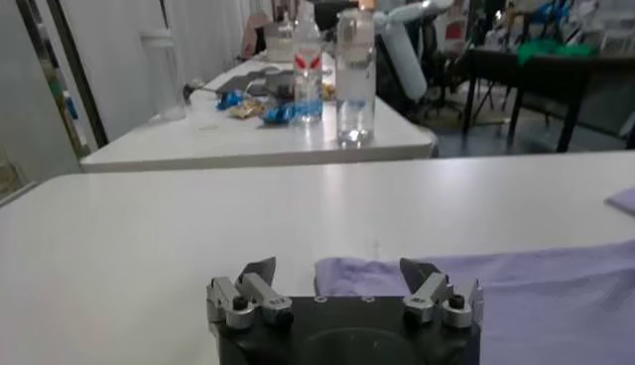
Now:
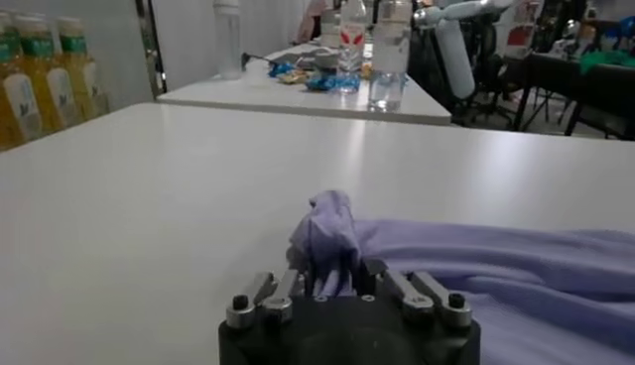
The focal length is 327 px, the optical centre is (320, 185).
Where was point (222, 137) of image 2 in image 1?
[170, 221]
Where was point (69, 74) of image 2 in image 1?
out of view
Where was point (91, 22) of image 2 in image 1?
out of view
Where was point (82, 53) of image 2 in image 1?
out of view
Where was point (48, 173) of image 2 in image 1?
out of view
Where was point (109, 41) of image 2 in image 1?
[8, 94]
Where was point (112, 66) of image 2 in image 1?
[18, 125]
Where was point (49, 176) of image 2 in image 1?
out of view
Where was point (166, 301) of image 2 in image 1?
out of view
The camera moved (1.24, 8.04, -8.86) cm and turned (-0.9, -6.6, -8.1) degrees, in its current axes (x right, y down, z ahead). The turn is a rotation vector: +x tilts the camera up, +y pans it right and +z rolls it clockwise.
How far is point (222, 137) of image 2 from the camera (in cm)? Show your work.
In image 1: (170, 221)
Lens distortion: small
Corrected for the turn = (170, 221) rotated by (0.9, 6.6, 8.1) degrees = (211, 196)
Disparity in y = 196 - 137 = 59 px
Pixels from centre = 196 - 185 = 11 px
Depth = (focal length * move down - pixels from centre * move ahead) / disparity = (327 * 8.04 - 11 * (-8.86)) / 59 = (2629.08 - (-97.46)) / 59 = 2726.54 / 59 = 46.2 cm
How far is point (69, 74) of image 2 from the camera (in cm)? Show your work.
In image 1: out of view, so can't triangulate
Depth ≈ 63.2 cm
